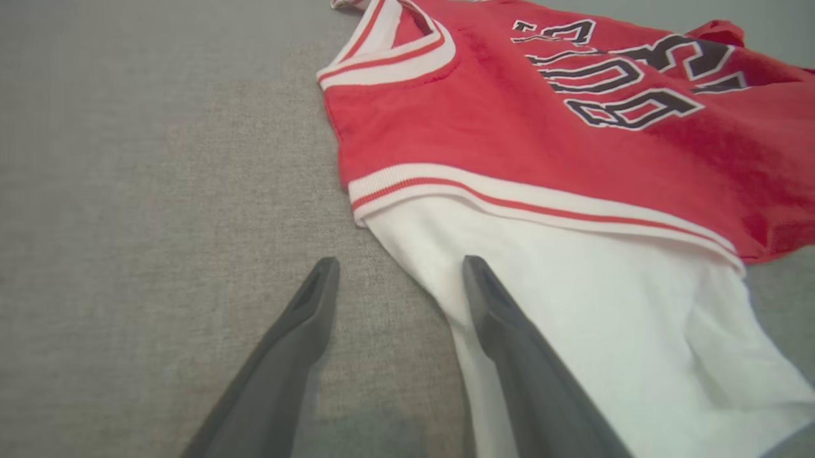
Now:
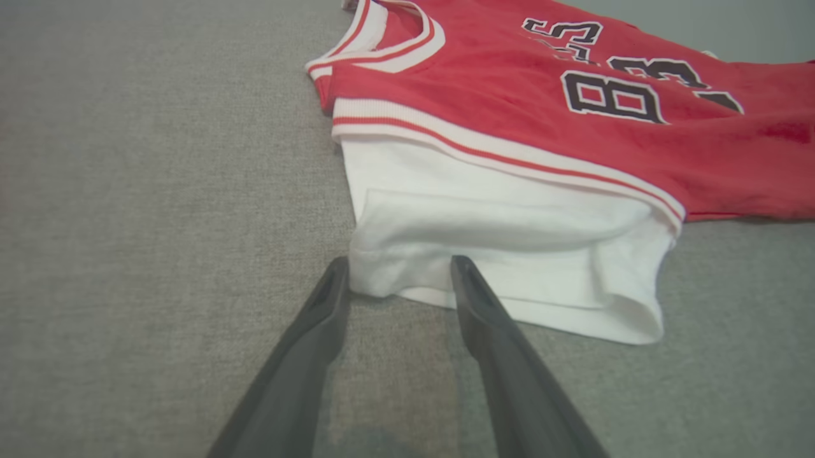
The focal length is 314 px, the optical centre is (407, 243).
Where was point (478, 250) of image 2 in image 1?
hidden
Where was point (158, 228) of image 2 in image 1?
[116, 305]
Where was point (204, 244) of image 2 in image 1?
[168, 324]
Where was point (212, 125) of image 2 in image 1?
[181, 167]
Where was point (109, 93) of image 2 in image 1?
[68, 128]
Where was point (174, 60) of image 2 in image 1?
[143, 83]
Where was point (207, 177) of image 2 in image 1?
[173, 235]
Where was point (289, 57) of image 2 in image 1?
[272, 74]
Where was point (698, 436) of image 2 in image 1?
out of view
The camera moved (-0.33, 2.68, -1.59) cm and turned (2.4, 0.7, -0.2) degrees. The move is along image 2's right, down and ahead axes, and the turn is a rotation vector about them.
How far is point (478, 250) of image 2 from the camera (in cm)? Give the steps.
In image 1: hidden, so can't triangulate
Depth: about 11.4 cm
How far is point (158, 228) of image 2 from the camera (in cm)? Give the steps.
In image 1: (116, 305)
Lens distortion: too large to triangulate
Depth: about 10.3 cm
